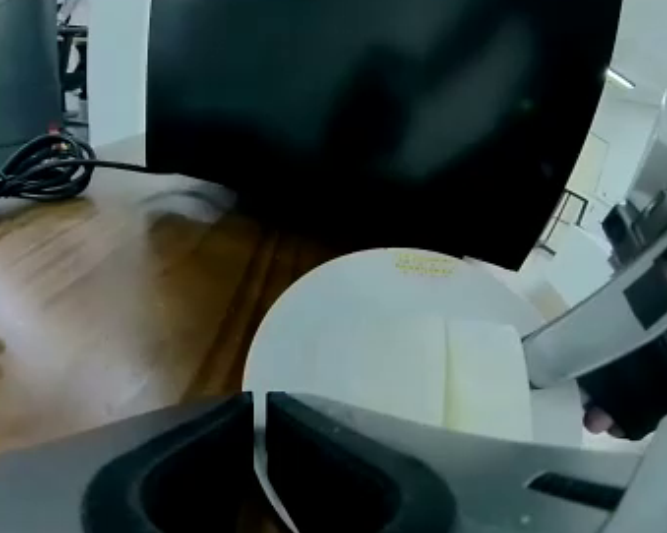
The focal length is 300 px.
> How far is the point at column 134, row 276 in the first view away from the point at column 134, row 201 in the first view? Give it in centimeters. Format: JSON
{"estimate_cm": 12.3}
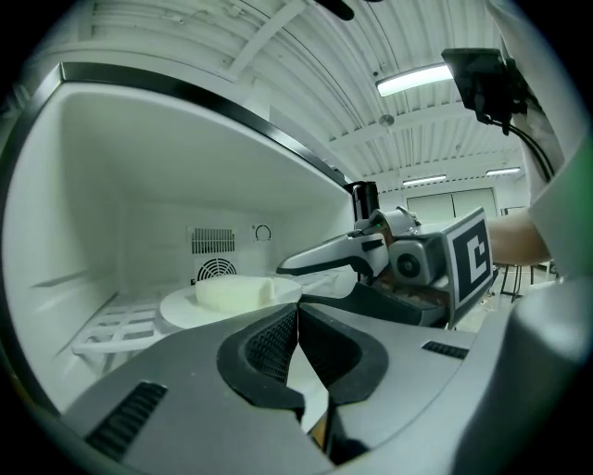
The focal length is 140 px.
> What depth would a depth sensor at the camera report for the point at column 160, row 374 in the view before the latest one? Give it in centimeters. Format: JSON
{"estimate_cm": 12.8}
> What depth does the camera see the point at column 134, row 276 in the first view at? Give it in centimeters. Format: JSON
{"estimate_cm": 17.3}
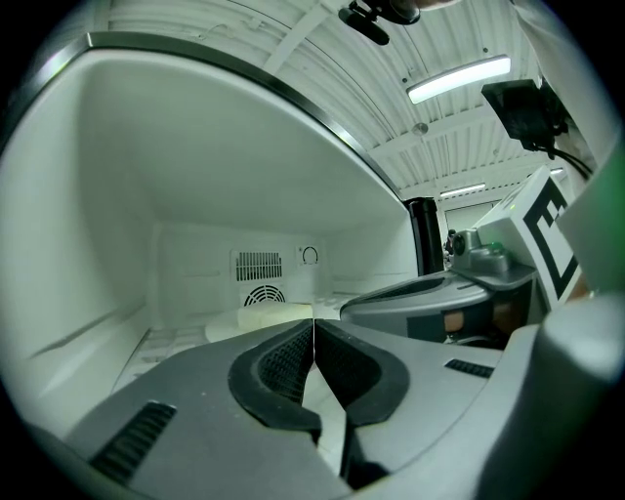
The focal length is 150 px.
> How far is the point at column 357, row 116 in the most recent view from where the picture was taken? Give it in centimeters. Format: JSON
{"estimate_cm": 186.7}
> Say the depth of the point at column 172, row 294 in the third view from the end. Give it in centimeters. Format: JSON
{"estimate_cm": 17.4}
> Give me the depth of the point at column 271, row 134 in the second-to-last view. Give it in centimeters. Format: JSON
{"estimate_cm": 14.3}
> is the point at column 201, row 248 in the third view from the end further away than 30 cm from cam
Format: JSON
{"estimate": false}
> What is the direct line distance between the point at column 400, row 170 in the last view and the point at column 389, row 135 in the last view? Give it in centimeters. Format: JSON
{"estimate_cm": 143.1}
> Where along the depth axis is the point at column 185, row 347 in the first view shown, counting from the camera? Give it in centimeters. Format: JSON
{"estimate_cm": 14.7}
